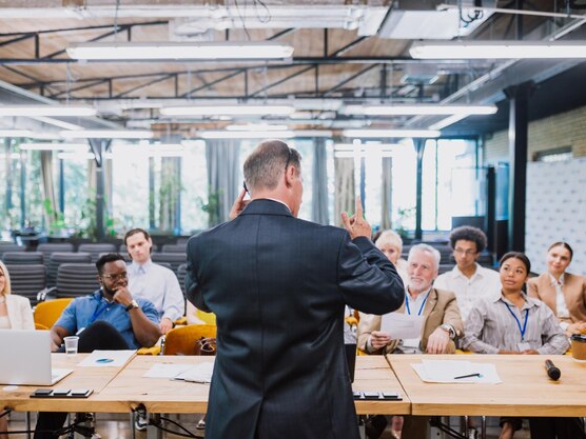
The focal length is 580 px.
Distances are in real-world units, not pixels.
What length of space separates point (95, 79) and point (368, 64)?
5.79m

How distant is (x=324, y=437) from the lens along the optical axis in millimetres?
1620

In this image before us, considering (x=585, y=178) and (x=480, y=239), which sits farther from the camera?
(x=585, y=178)

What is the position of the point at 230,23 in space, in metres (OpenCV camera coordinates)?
(-0.63, -1.96, 5.81)

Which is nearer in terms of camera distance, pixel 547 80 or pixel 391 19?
pixel 391 19

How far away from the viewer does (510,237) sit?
8.73 meters

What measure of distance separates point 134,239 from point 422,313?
2667 mm

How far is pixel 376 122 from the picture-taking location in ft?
55.7

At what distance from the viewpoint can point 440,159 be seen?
17713 millimetres

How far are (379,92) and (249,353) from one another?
13.6 meters

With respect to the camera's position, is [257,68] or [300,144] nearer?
[257,68]

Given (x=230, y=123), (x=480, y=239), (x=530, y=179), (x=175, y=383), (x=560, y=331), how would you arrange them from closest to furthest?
(x=175, y=383), (x=560, y=331), (x=480, y=239), (x=530, y=179), (x=230, y=123)

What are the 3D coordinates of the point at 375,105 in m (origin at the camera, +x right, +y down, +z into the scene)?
(1.05, -1.45, 7.46)

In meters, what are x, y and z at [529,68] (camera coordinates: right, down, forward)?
(3.20, -2.04, 7.96)

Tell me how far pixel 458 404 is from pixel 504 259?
86.7 inches

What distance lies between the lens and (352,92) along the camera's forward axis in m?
14.8

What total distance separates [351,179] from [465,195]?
3.39m

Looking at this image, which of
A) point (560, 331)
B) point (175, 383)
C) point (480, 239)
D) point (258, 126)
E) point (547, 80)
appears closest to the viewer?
point (175, 383)

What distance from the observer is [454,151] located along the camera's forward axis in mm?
17709

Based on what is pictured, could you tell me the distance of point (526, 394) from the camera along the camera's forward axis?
2.40 m

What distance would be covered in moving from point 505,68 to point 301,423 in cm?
834

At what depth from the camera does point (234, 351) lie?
1678mm

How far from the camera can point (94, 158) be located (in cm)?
1593
